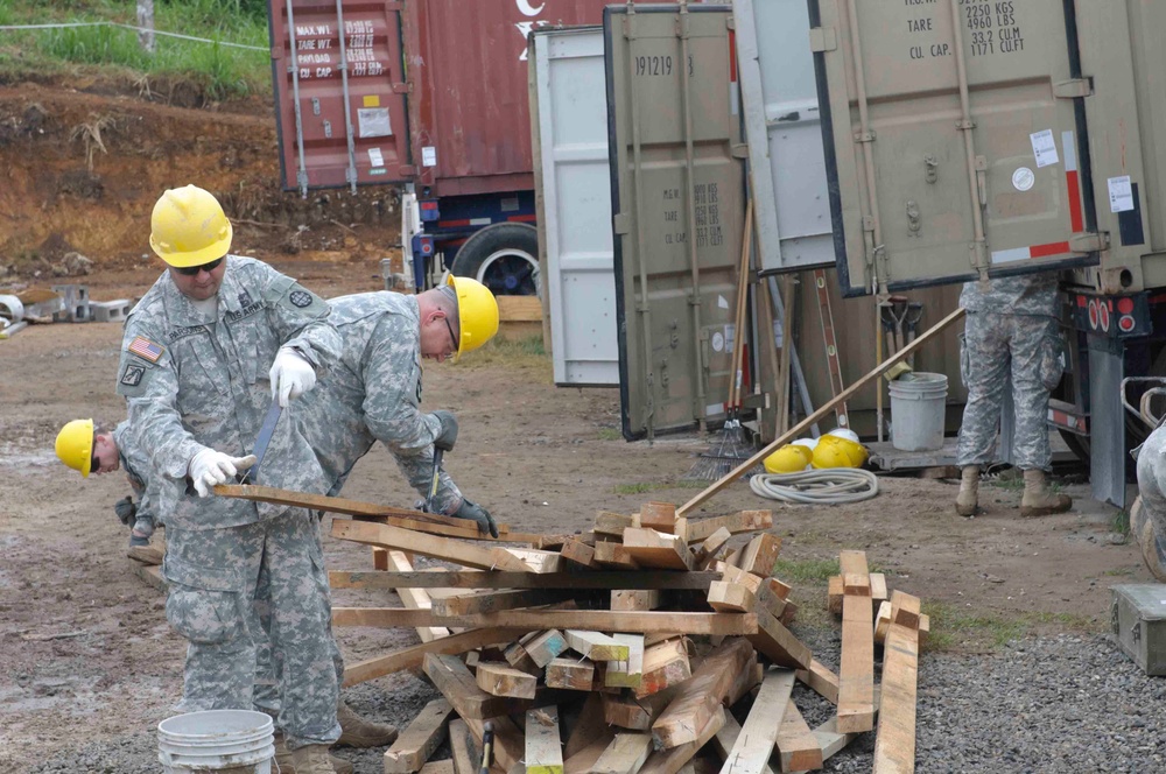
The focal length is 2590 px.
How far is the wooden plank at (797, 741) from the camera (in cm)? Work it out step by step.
Opposite edges: (789, 699), (805, 772)
Physical size ~ 24.2 cm
Size in the image = sqrt((805 - 789)**2 + (772 - 699)**2) = 75 px
Distance = focal length * physical size / size in the image = 2590 * 24.2 / 75 = 835.7 cm
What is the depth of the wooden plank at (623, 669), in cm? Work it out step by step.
Opposite edges: (624, 634), (624, 687)
Physical size ~ 16.9 cm
Size in the image = 687 - 634 = 53 px
Distance = focal length * physical size / size in the image = 2590 * 16.9 / 53 = 825.9 cm
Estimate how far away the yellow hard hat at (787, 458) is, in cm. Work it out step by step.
Opposite edges: (762, 461), (811, 459)
Physical size ~ 32.4 cm
Size in the image = sqrt((811 - 762)**2 + (461 - 459)**2) = 49 px
Distance = focal length * physical size / size in the image = 2590 * 32.4 / 49 = 1712.6 cm
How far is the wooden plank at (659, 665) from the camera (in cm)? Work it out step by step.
Opposite edges: (688, 639), (636, 697)
Physical size ~ 25.3 cm
Size in the image = sqrt((688 - 636)**2 + (697 - 639)**2) = 78 px
Distance = focal length * physical size / size in the image = 2590 * 25.3 / 78 = 840.1 cm
